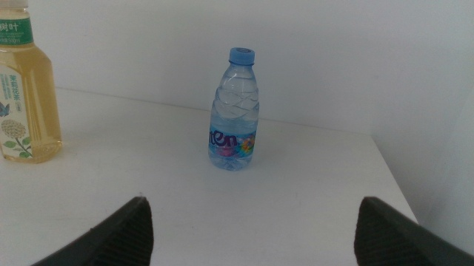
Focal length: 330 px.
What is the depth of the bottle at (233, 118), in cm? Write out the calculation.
Real size ≈ 16.6 cm
Edge pixels: (228, 169), (242, 48)
Size in pixels = √((242 − 228)² + (169 − 48)²) = 122 px
Depth = focal length × real size ÷ size in pixels = 330 × 16.6 ÷ 122 = 44.9 cm
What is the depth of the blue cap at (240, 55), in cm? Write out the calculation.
Real size ≈ 3.1 cm
Edge pixels: (229, 54), (254, 58)
Size in pixels = √((254 − 229)² + (58 − 54)²) = 25 px
Depth = focal length × real size ÷ size in pixels = 330 × 3.1 ÷ 25 = 40.9 cm
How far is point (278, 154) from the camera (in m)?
0.539
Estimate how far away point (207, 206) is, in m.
0.401
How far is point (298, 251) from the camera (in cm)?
35.8
